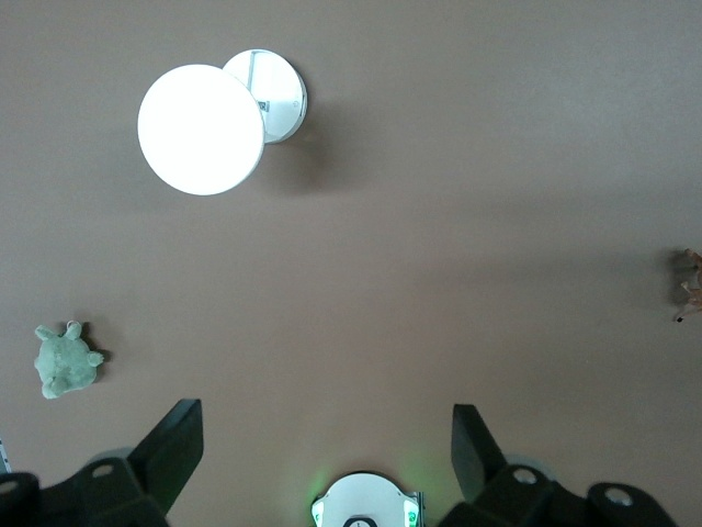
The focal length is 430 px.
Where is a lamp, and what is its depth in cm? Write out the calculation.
Pixel: (208, 118)
Opposite edges: (175, 68), (259, 158)
Size in the image = √((259 − 175)² + (158 − 68)²) = 123 px
Actual size ≈ 10.9 cm
Distance from the camera = focal length × actual size ÷ size in the image = 430 × 10.9 ÷ 123 = 38.1 cm
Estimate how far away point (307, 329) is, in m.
0.678
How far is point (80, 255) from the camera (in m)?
0.667
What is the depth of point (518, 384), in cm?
68.1
